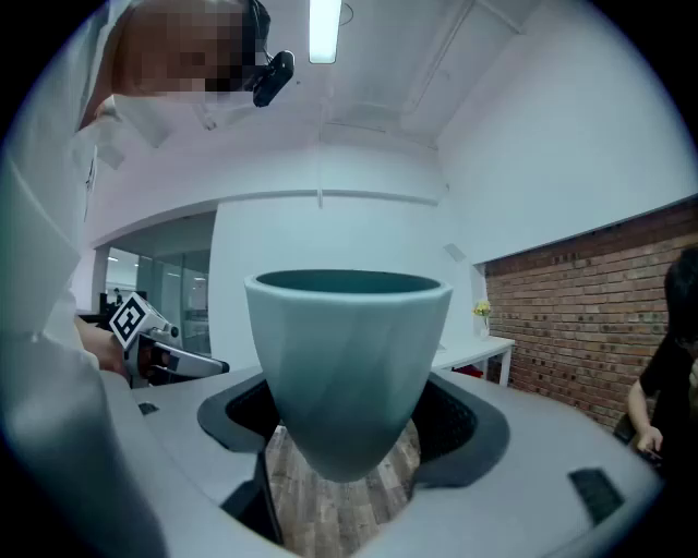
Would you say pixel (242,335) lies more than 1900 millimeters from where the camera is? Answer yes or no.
No.
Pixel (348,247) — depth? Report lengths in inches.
55.4 inches.
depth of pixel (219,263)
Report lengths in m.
Pixel (219,263) sits about 1.237 meters away.
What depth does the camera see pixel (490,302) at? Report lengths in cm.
Roughly 128.5 centimeters from the viewpoint.
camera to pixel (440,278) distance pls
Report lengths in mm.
Roughly 1479 millimeters from the viewpoint.
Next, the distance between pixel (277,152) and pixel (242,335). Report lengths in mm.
Around 1838 millimeters, point to point.
